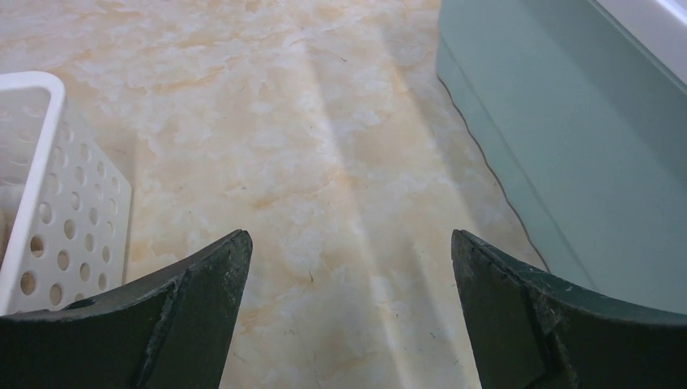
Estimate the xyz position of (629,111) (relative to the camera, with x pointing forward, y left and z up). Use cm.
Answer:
(11.6, -9.4, 2.8)

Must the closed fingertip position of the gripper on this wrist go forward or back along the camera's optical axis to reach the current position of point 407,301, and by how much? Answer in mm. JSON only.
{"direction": "forward", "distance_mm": 48}

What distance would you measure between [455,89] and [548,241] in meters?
0.129

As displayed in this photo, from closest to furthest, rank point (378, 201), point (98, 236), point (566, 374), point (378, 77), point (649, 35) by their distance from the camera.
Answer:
point (566, 374), point (649, 35), point (98, 236), point (378, 201), point (378, 77)

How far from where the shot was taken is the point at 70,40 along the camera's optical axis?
0.306 m

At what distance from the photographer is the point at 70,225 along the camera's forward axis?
0.158 metres

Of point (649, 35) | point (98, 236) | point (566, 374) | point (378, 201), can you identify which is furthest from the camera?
point (378, 201)

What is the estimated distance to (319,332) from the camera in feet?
0.617

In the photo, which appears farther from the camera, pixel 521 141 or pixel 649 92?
pixel 521 141

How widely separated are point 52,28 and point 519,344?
427 mm

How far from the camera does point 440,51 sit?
267mm

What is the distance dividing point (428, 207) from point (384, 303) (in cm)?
6.9

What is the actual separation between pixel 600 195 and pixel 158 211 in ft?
0.785

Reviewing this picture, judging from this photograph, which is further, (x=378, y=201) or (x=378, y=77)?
(x=378, y=77)

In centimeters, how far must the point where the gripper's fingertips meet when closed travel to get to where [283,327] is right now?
7.5

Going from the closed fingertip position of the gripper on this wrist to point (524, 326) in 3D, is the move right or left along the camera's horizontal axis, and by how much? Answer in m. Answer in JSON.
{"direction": "right", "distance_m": 0.043}

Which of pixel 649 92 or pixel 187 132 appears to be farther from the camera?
pixel 187 132

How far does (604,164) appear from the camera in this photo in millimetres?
134

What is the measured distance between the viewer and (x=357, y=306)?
195 mm

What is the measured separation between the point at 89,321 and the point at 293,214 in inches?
6.50

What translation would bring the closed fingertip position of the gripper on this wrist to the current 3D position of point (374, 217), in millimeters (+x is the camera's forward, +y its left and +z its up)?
(74, -16, 5)

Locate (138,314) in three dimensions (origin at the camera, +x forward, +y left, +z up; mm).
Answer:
(72, 44, -25)

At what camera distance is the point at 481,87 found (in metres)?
0.216

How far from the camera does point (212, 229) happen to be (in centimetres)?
21.7

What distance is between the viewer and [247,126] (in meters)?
0.259

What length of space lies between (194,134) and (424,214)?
173 millimetres

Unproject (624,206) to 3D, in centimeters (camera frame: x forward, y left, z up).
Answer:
(13.1, -10.4, -0.4)
